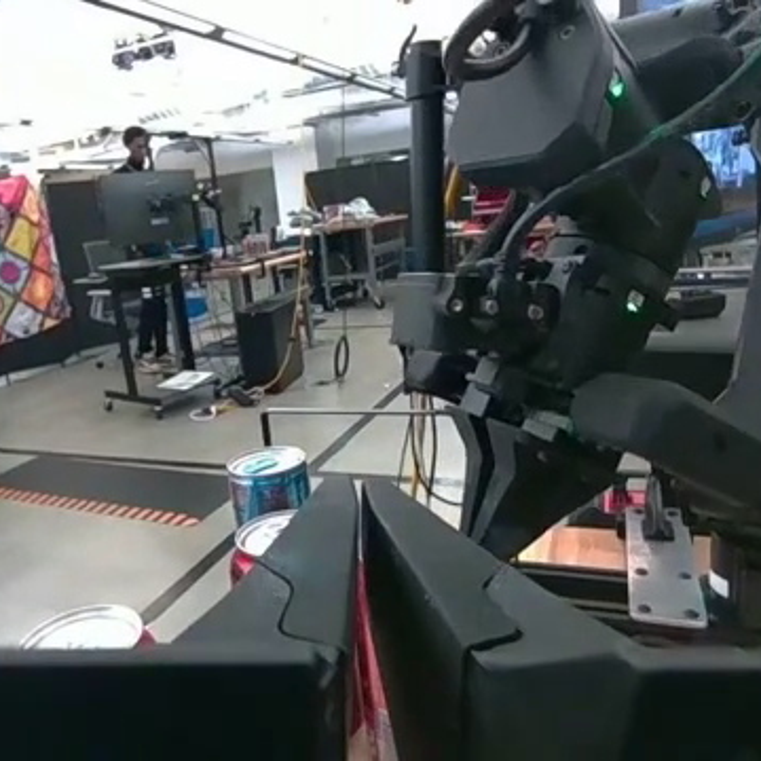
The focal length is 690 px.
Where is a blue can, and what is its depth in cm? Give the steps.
Location: (269, 472)
Endpoints: (231, 491), (308, 475)
Size in pixels = sqrt((308 - 231)^2 + (491 - 475)^2) = 79 px
Real size ≈ 5.0 cm
Depth = focal length * real size / size in pixels = 690 * 5.0 / 79 = 43.7 cm
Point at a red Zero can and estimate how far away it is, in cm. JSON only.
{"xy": [100, 626], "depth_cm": 30.5}
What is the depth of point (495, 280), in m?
0.264
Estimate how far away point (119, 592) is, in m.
2.321
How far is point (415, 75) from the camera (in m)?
0.957
